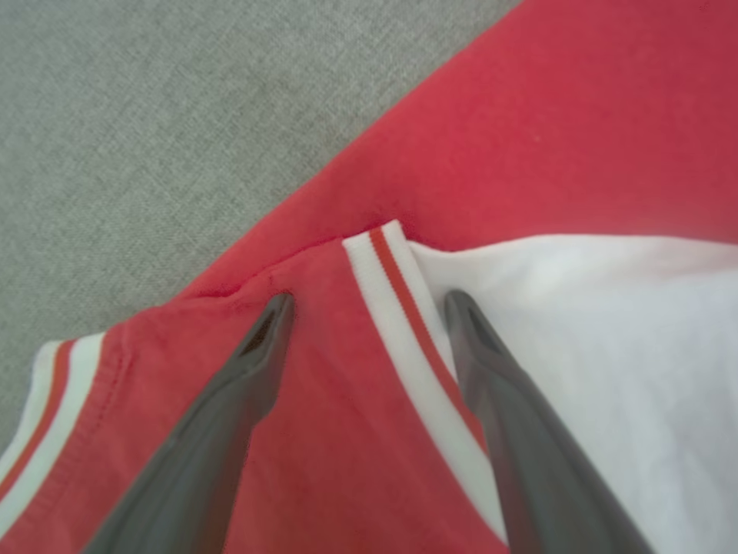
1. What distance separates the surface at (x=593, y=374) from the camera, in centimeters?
Close to 9.7 cm.
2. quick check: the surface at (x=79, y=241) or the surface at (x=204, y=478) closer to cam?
The surface at (x=204, y=478) is closest.
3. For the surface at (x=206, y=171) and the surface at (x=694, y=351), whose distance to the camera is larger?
The surface at (x=206, y=171) is more distant.
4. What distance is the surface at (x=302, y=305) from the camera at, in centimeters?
Maybe 10.6 cm.
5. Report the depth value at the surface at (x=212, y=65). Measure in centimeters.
Looks like 11.3 cm.
